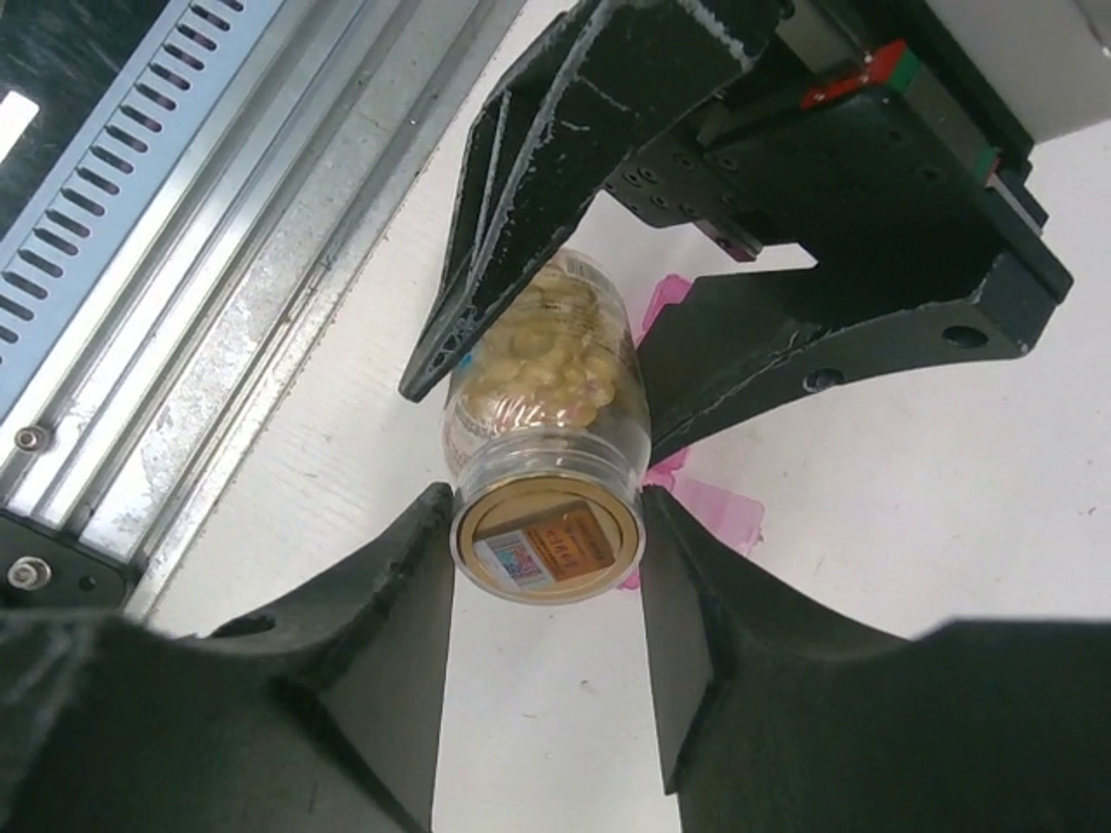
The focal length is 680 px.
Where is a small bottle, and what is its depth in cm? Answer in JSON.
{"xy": [545, 417], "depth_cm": 14.2}
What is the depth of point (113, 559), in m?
0.282
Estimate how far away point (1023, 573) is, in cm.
37.2
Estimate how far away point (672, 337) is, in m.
0.193
